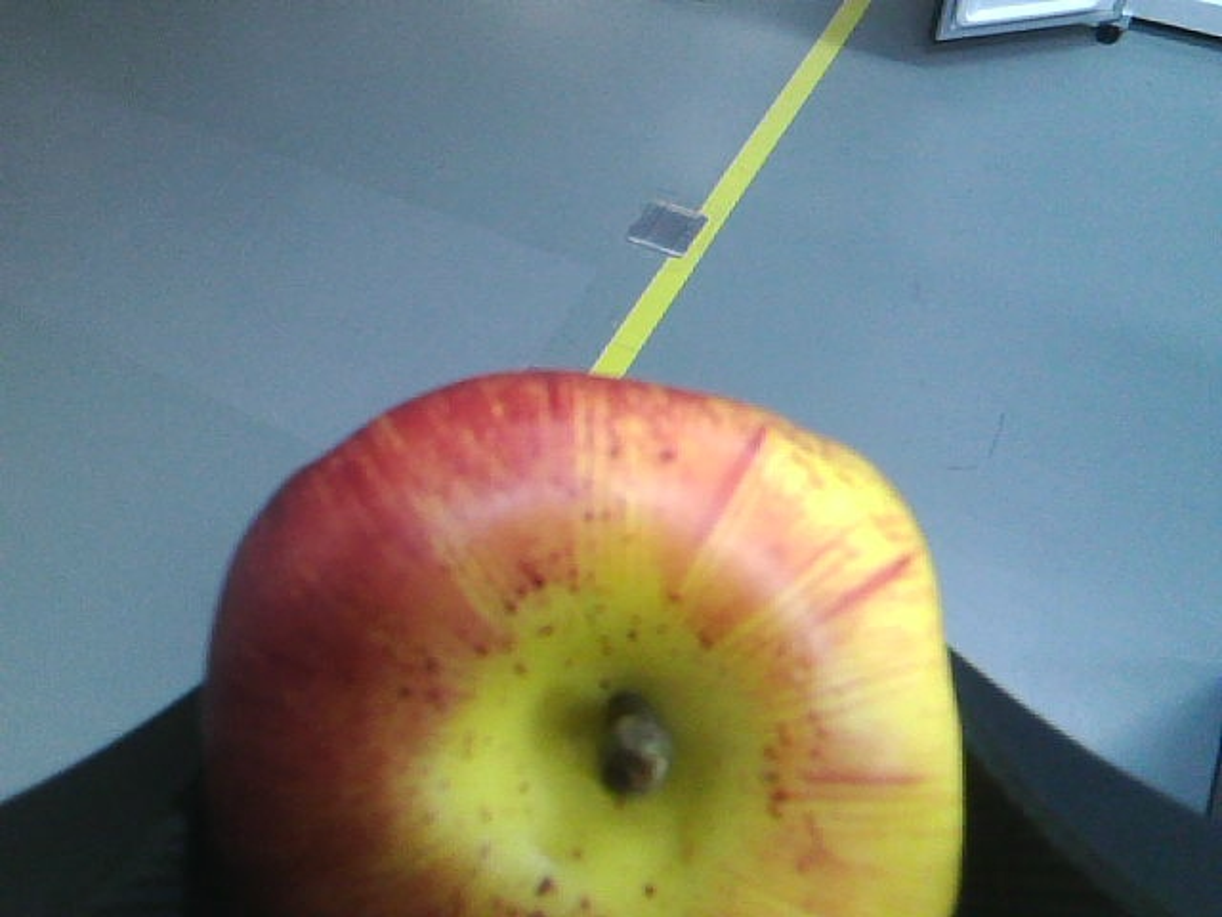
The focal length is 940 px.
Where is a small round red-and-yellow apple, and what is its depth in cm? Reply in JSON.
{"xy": [575, 644], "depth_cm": 8.5}
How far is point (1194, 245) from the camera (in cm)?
161.2
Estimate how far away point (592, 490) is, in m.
0.086
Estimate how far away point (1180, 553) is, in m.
1.304
